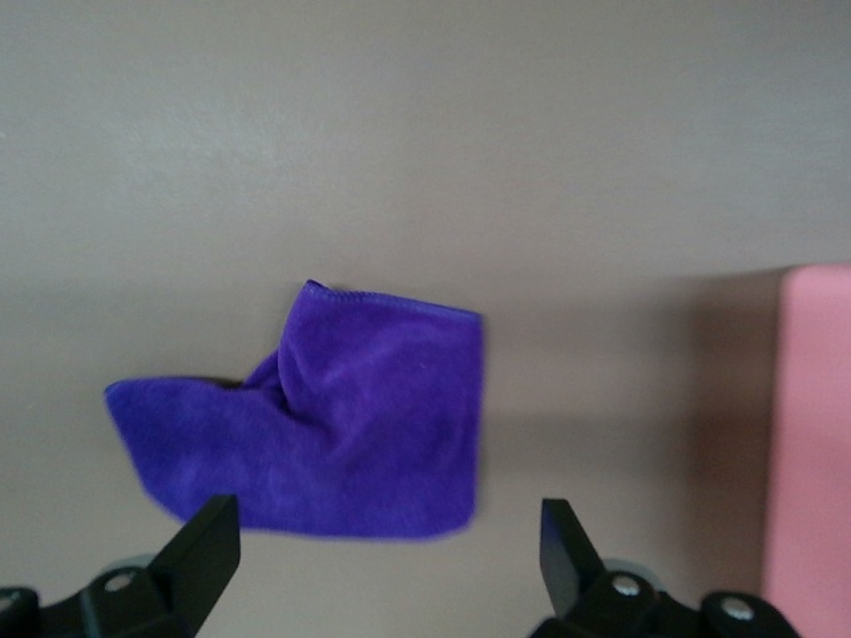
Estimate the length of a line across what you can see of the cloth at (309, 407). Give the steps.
Physical span ≈ 23.5 cm
Edge pixels: (105, 393), (478, 419)
Span in pixels = sqrt((478 - 105)^2 + (419 - 393)^2) = 374 px
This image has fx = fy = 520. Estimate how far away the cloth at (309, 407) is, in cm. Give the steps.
Depth = focal length * physical span / span in pixels = 520 * 23.5 / 374 = 32.7 cm
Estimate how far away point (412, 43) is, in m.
0.287
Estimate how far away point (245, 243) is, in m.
0.314
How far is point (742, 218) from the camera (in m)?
0.296
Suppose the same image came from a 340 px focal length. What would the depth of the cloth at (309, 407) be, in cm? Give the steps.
Depth = focal length * physical span / span in pixels = 340 * 23.5 / 374 = 21.4 cm
